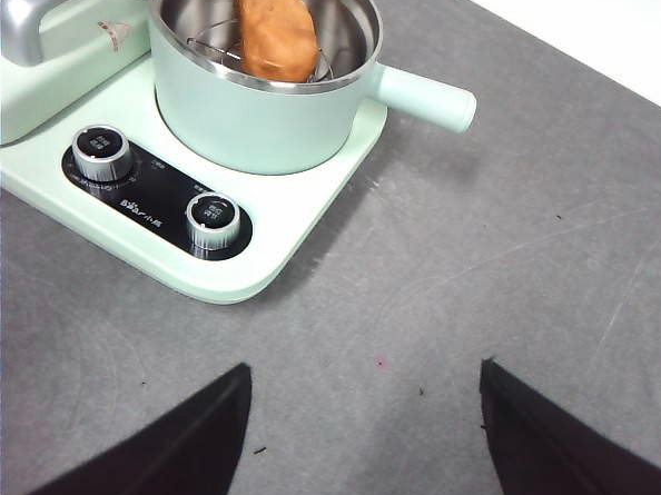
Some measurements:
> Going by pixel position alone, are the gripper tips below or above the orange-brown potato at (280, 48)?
below
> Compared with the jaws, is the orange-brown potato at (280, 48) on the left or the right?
left
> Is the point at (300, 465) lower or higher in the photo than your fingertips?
lower
